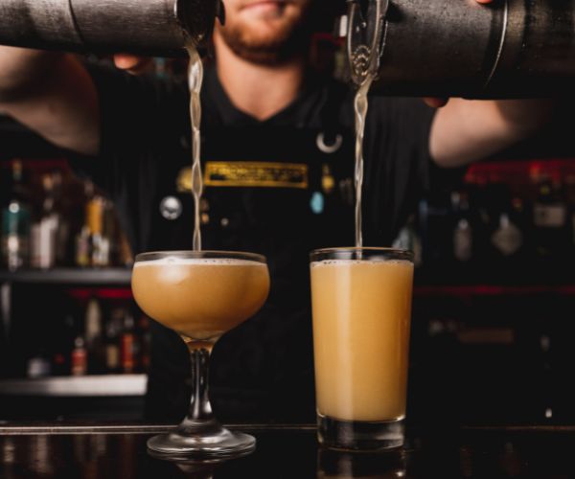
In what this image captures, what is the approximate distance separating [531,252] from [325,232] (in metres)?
1.37

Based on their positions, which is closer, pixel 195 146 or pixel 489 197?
pixel 195 146

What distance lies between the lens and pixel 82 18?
0.95m

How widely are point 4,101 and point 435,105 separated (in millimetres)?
1049

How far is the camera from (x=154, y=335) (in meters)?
1.82

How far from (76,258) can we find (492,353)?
190 centimetres

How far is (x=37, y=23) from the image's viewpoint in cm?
96

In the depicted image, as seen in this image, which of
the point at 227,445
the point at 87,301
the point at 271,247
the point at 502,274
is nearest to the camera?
the point at 227,445

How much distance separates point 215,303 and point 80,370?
2.09 m

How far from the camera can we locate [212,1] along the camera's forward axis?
1.03m

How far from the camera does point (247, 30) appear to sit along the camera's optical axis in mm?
1783

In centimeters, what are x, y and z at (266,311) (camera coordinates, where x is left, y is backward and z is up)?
(6, -174, -20)

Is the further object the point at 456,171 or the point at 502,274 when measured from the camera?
the point at 502,274

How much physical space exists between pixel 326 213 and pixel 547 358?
1.40 m

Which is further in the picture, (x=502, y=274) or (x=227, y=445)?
(x=502, y=274)

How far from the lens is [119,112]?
1827 millimetres

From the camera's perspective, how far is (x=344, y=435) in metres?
0.85

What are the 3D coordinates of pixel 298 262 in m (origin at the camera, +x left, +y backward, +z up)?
(-0.03, -1.79, -0.07)

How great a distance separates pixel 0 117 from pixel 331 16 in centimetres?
149

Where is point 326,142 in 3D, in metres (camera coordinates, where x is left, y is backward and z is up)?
(-0.11, -1.86, 0.29)

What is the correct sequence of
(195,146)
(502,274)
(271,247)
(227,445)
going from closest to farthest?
(227,445)
(195,146)
(271,247)
(502,274)

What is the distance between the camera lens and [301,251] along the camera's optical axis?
1792mm

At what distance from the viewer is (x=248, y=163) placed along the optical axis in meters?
1.80
